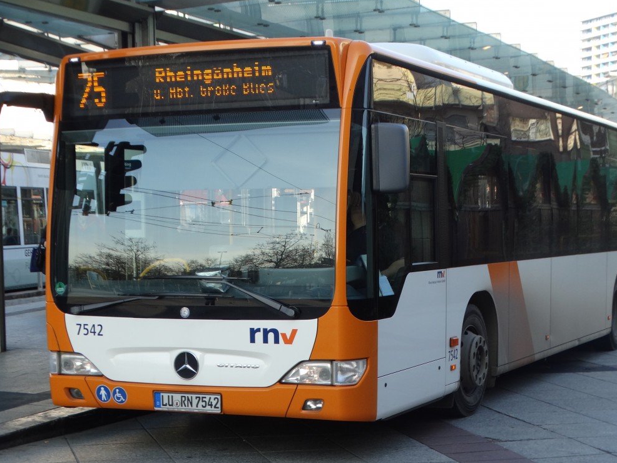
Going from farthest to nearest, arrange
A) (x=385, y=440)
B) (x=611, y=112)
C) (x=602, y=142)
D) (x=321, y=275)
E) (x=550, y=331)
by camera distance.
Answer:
(x=611, y=112)
(x=602, y=142)
(x=550, y=331)
(x=385, y=440)
(x=321, y=275)

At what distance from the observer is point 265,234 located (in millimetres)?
6370

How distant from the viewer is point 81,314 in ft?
22.5

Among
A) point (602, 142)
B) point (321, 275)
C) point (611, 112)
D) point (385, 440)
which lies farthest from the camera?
point (611, 112)

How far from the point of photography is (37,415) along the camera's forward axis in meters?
7.70

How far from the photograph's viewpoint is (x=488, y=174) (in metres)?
8.56

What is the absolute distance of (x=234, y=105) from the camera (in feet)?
21.8

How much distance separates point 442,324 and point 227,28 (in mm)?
6488

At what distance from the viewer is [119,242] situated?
6716 mm

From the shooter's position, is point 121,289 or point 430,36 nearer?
point 121,289

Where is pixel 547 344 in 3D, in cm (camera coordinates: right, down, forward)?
(253, 119, 1012)

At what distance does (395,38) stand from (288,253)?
7.85 meters

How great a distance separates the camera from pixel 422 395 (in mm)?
7157

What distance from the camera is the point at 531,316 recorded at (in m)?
9.58

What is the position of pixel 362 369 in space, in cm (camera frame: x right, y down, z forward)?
(35, 91, 635)

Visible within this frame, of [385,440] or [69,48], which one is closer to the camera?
[385,440]

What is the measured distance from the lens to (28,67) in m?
12.4

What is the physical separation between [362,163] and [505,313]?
10.3 feet

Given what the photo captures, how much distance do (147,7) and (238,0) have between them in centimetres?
108

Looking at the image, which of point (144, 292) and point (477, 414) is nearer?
point (144, 292)

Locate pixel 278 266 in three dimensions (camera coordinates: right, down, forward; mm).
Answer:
(-201, 234, 6363)

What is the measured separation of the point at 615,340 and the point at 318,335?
7.82 metres

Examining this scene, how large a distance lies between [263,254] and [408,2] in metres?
7.18
